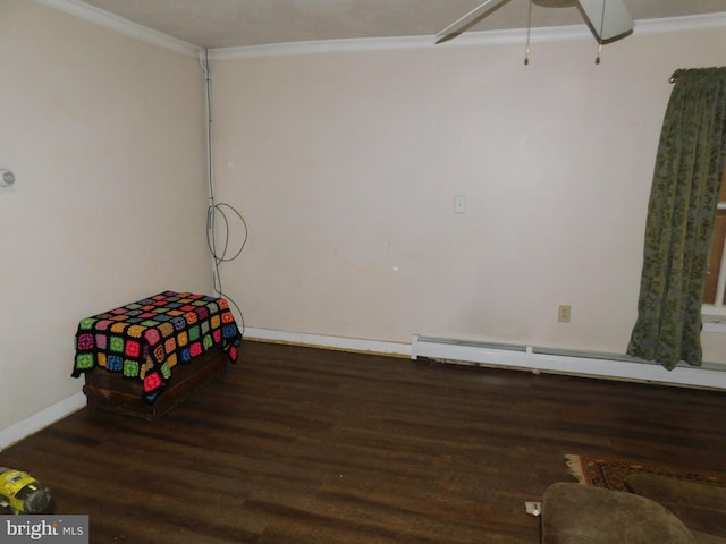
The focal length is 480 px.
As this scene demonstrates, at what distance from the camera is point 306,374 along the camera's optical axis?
11.0 ft

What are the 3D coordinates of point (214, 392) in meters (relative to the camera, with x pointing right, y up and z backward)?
(-0.94, -0.76, -3.06)

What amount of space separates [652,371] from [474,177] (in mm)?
1737

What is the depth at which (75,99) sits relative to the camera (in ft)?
8.76

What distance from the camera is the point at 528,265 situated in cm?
337

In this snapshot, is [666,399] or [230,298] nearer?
[666,399]

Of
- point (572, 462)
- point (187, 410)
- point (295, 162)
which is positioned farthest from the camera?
point (295, 162)

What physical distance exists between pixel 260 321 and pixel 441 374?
157 cm

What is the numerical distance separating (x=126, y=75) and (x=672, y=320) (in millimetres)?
3712

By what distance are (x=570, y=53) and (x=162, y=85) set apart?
8.84 ft

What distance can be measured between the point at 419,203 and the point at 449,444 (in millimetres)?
1704

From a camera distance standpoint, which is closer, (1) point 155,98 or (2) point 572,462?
(2) point 572,462

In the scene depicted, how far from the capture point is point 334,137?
358cm

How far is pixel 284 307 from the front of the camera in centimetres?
394

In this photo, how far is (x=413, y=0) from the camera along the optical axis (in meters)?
2.56

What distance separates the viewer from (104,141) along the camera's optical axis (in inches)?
113

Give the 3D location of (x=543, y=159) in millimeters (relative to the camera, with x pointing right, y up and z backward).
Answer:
(1203, 750, -3221)

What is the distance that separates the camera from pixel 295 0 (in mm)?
2607

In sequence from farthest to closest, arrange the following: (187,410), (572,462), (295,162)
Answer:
(295,162) → (187,410) → (572,462)

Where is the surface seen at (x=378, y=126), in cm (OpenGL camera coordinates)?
(11, 105, -348)

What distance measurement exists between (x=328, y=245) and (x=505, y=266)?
132 cm

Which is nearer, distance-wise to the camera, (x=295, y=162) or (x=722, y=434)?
(x=722, y=434)

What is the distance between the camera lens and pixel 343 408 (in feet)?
9.52
